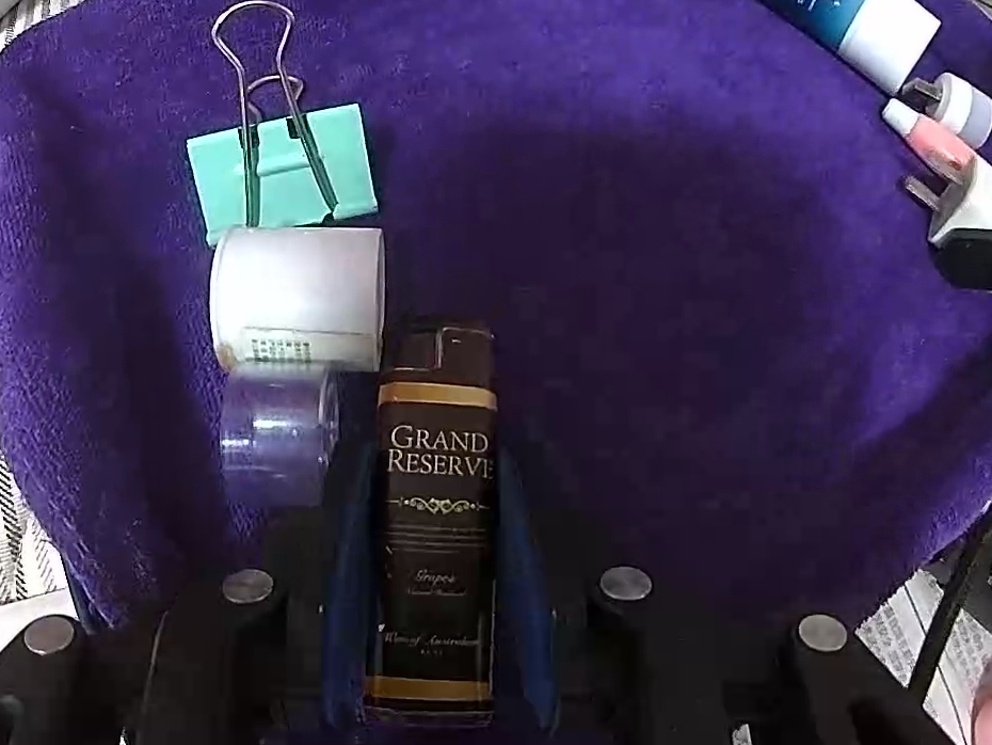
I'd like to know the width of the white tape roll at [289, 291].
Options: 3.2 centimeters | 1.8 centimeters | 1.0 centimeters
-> 3.2 centimeters
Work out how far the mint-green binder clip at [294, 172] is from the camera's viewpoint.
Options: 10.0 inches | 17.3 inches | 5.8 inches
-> 5.8 inches
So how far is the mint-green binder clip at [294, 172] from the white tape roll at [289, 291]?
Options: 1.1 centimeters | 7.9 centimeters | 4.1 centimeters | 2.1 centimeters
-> 4.1 centimeters
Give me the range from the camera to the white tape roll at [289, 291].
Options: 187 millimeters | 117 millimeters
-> 117 millimeters
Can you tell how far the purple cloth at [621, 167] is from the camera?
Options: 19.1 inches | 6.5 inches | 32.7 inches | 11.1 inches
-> 6.5 inches
